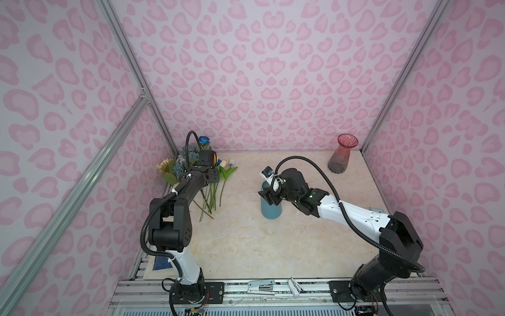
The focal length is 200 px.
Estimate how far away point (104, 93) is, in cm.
71.4
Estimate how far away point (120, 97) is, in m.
0.793
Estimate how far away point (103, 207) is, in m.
0.717
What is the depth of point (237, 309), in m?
0.718
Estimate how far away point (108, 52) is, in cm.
72.7
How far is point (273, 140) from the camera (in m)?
1.203
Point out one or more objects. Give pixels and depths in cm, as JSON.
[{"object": "red glass vase", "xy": [338, 162], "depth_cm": 106.2}, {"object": "aluminium base rail", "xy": [299, 297], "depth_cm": 73.8}]
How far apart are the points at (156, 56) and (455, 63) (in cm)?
114.4
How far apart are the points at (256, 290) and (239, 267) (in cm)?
11.4
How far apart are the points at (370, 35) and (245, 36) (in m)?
0.508
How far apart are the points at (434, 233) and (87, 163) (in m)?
1.311
